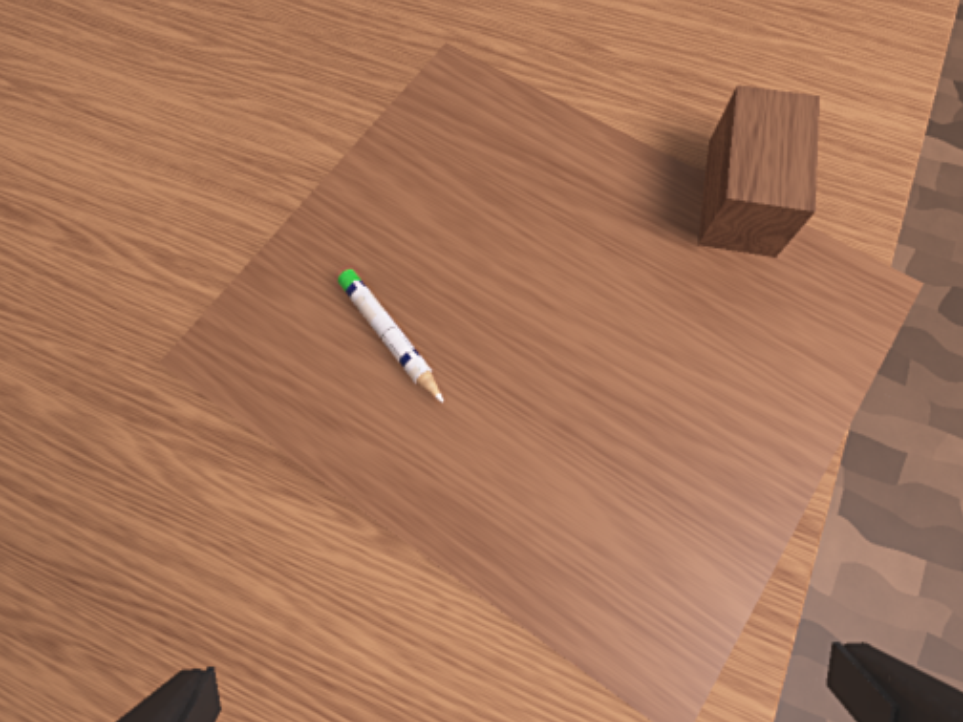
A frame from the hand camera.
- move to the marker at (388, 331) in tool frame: left 1.9 inches, up 0.3 inches, forward 11.6 inches
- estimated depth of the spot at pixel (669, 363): 15.2 inches
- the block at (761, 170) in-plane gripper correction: right 6.9 inches, up 4.1 inches
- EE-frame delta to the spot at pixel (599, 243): right 3.5 inches, up 2.4 inches, forward 13.3 inches
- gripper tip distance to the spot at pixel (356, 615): 10.4 inches
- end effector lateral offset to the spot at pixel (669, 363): right 5.0 inches
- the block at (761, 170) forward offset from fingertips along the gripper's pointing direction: 11.9 inches
